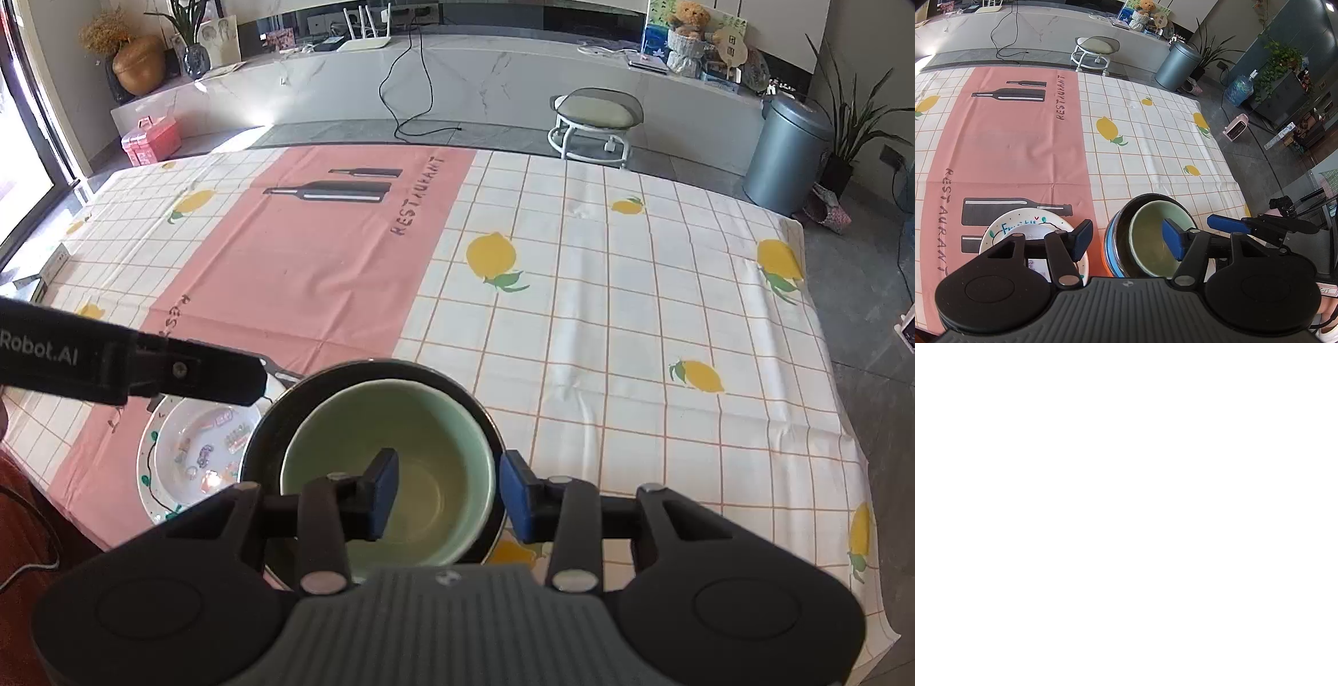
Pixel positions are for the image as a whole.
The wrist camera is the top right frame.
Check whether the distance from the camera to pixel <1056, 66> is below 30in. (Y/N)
N.

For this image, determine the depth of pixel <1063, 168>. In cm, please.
31.8cm.

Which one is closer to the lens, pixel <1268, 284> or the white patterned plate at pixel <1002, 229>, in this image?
Pixel <1268, 284>.

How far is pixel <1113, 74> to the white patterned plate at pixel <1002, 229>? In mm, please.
1351mm.

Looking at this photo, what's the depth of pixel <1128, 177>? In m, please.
0.364m.

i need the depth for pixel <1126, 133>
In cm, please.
42.4cm.

